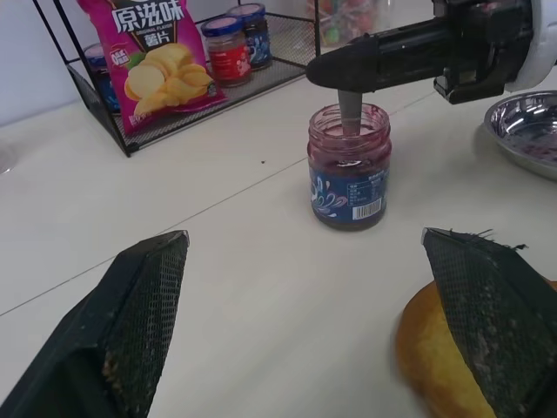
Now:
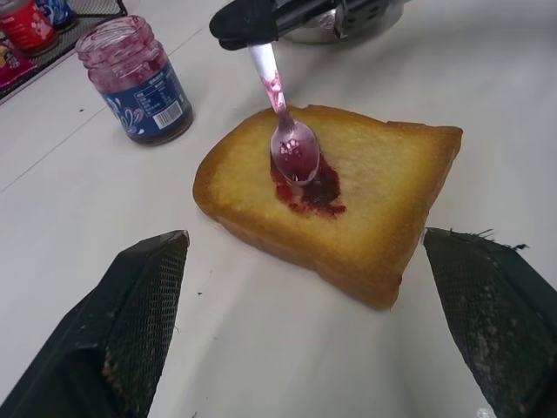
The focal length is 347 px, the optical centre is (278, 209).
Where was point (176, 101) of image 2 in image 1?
[380, 198]
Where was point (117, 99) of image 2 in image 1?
[327, 182]
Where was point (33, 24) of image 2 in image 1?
[238, 62]
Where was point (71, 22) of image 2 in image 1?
[266, 63]
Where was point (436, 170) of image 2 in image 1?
out of view
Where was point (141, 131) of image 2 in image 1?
[333, 214]
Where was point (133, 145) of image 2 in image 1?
[313, 220]
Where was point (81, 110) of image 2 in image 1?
[262, 161]
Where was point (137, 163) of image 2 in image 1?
[316, 243]
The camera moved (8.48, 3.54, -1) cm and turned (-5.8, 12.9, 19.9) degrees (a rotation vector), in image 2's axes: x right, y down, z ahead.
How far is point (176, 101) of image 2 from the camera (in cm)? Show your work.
Same point in image 1: (380, 198)
Lens distortion: small
Corrected for the turn = (380, 198) rotated by (5.8, -12.9, -19.9) degrees = (286, 144)
Disparity in x = 286 − 176 = 110 px
Pixels from centre = 286 − 278 = 8 px
Depth = (focal length × move right − pixels from centre × move ahead) / disparity = (347 × 8.48 − 8 × (-1)) / 110 = (2942.56 − (-8)) / 110 = 2950.56 / 110 = 26.8 cm
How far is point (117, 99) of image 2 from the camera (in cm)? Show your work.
Same point in image 1: (327, 182)
Lens distortion: small
Corrected for the turn = (327, 182) rotated by (5.8, -12.9, -19.9) degrees = (232, 145)
Disparity in x = 232 − 117 = 115 px
Pixels from centre = 232 − 278 = -46 px
Depth = (focal length × move right − pixels from centre × move ahead) / disparity = (347 × 8.48 − (-46) × (-1)) / 115 = (2942.56 − 46) / 115 = 2896.56 / 115 = 25.2 cm
